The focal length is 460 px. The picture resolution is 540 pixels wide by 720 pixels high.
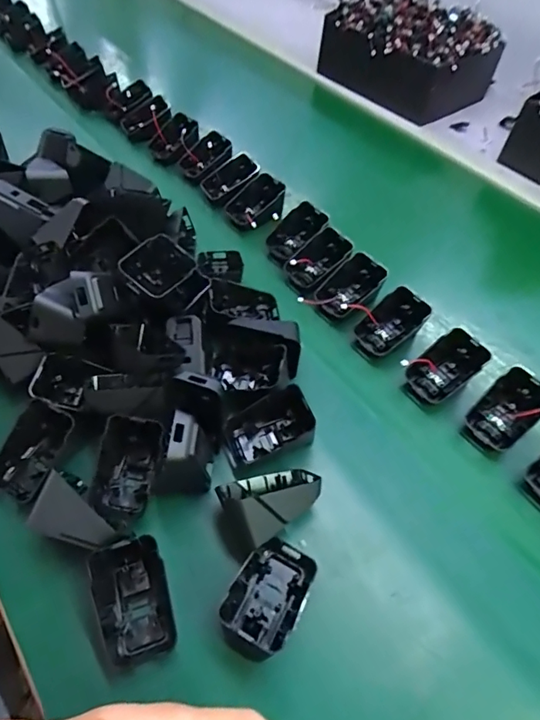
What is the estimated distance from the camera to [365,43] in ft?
2.21

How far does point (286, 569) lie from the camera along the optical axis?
31.8 cm

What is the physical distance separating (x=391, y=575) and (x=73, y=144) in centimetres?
53.8

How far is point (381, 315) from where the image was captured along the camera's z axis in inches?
17.50

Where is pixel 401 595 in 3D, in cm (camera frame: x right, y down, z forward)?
(8.8, 15.8, 31.1)

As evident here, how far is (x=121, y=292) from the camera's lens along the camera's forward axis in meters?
0.37

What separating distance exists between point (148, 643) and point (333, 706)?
120 millimetres

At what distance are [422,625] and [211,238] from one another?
1.438 feet

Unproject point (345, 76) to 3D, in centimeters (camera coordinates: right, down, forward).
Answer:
(11.7, -44.1, 72.0)

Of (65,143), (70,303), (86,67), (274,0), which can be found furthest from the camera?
(274,0)

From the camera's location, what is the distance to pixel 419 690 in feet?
0.93

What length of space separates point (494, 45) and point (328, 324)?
55.1 centimetres

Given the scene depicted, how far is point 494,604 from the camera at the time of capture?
1.012 ft

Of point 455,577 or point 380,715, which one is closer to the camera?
point 380,715

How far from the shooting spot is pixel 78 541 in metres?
0.30

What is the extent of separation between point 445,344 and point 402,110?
0.45m

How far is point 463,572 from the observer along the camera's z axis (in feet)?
1.04

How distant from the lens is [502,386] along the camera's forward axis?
15.37 inches

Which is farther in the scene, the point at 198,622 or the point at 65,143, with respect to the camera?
the point at 65,143

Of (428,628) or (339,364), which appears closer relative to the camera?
(428,628)

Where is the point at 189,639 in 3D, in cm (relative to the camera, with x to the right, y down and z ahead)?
(-5.1, 17.5, 29.2)

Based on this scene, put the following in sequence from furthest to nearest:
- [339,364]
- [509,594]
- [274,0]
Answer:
1. [274,0]
2. [339,364]
3. [509,594]

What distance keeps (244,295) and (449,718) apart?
34.6cm
